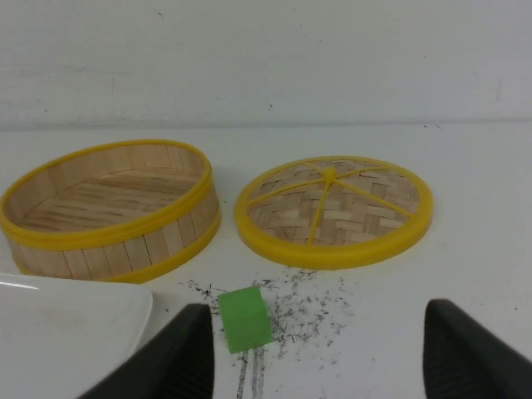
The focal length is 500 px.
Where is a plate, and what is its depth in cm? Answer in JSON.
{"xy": [35, 334], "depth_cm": 43.2}
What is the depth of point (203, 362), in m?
0.11
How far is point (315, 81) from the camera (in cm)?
77.4
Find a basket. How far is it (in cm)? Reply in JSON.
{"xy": [109, 215], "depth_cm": 56.2}
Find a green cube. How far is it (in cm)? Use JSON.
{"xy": [244, 315], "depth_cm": 38.9}
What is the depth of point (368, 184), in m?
0.55
